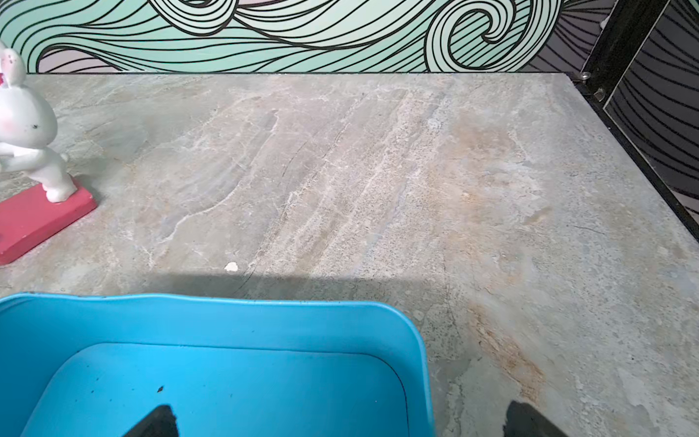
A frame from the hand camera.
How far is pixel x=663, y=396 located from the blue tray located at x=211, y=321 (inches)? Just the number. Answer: 8.8
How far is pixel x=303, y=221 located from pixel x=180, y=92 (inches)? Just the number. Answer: 9.1
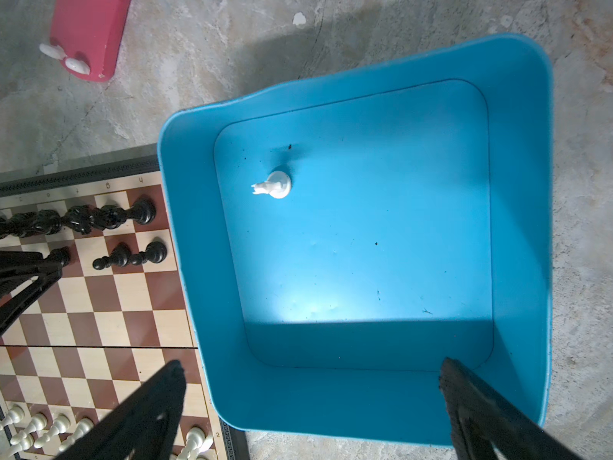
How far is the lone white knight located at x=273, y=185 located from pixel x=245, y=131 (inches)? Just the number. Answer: 2.0
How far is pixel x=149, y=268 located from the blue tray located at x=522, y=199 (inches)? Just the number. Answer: 9.9
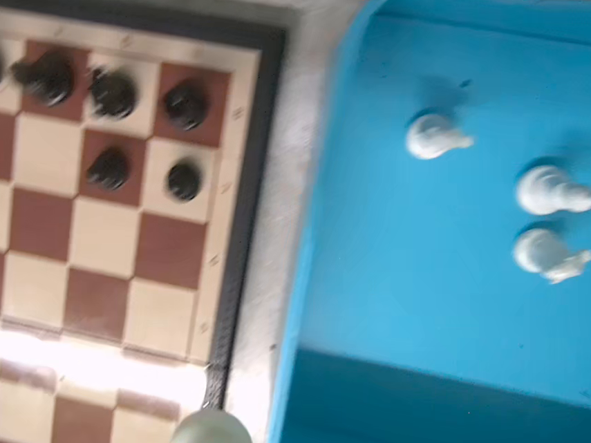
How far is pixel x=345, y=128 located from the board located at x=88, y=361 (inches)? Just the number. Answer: 6.2
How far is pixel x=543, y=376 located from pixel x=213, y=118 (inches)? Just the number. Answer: 7.3
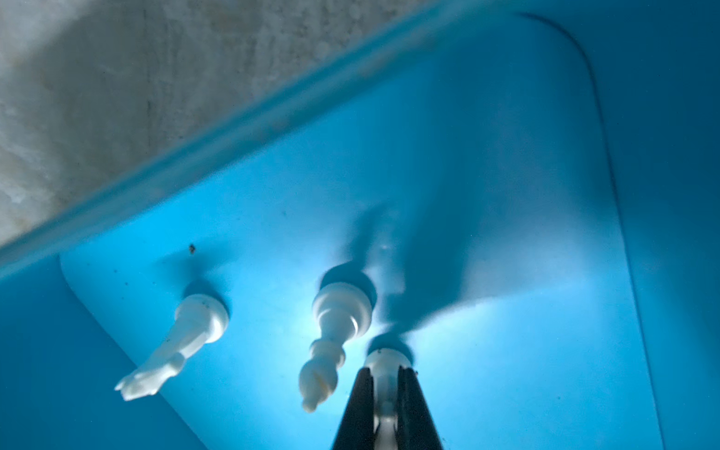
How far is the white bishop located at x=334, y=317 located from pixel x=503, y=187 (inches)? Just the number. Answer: 2.4
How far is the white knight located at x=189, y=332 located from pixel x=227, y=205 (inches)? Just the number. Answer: 1.6
